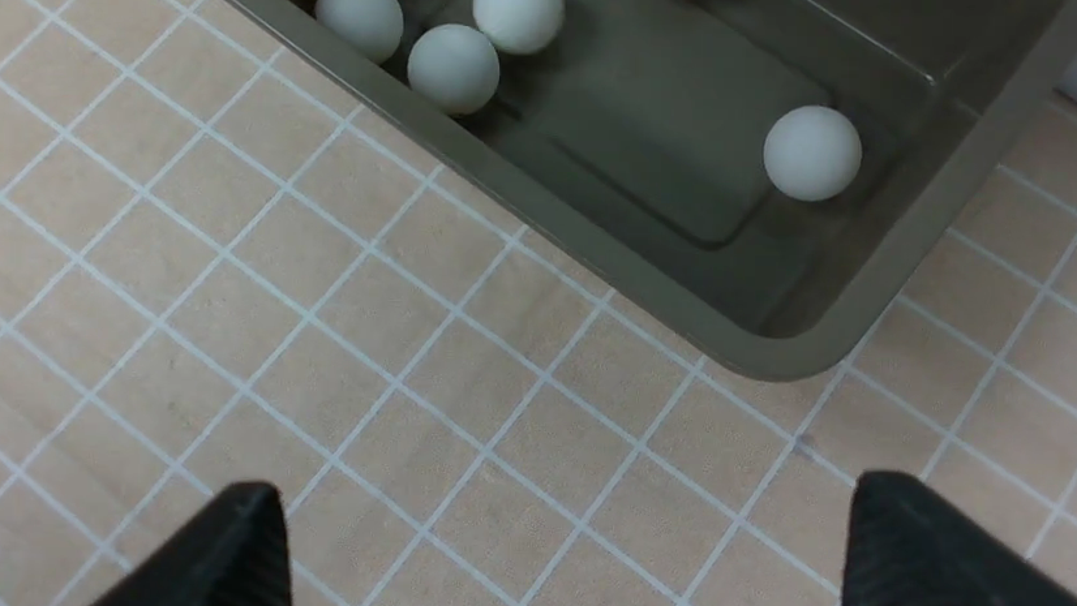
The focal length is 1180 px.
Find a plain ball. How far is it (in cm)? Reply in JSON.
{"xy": [356, 11], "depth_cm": 51.3}
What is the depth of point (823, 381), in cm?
48.9
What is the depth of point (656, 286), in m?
0.407
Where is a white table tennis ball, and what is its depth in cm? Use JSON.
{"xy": [814, 151], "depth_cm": 49.2}
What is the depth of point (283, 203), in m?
0.518
